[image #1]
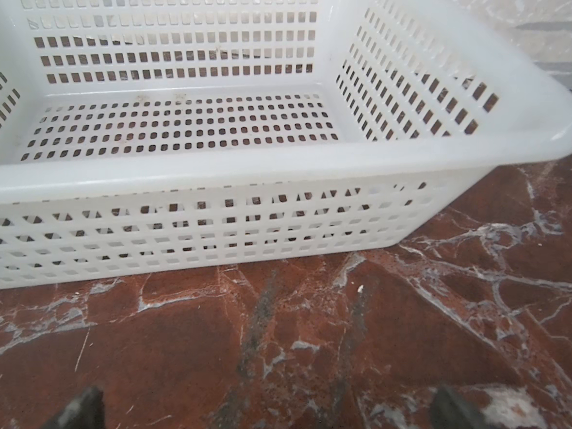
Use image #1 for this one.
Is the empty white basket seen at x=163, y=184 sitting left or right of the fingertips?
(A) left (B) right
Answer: A
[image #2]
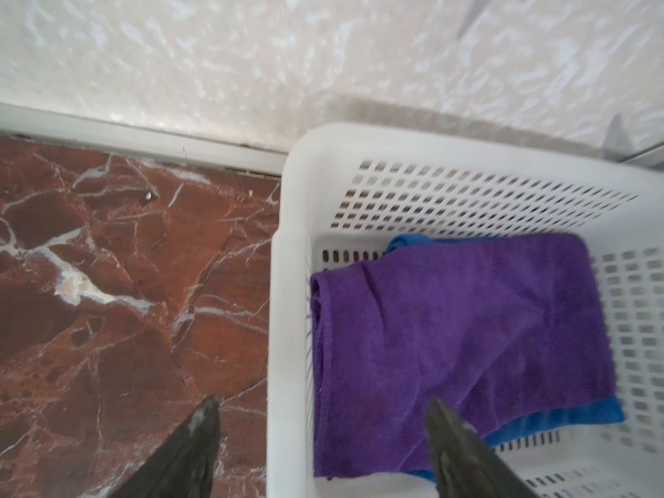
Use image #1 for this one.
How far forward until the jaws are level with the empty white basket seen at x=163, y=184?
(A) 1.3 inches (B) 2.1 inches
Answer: A
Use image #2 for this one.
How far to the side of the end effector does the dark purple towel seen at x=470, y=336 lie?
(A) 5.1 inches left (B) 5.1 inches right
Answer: B
